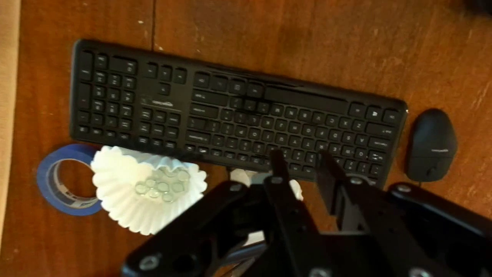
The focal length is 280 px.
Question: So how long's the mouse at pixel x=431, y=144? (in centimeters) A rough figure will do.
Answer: Approximately 10cm.

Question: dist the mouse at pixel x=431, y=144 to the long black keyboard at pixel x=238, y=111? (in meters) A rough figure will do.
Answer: I get 0.26m.

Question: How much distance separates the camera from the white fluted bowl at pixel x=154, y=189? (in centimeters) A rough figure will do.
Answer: 44cm from the camera.

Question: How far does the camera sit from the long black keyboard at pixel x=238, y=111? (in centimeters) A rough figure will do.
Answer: The camera is 38cm from the long black keyboard at pixel x=238, y=111.

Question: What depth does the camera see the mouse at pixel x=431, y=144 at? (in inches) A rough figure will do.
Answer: The mouse at pixel x=431, y=144 sits about 15in away.

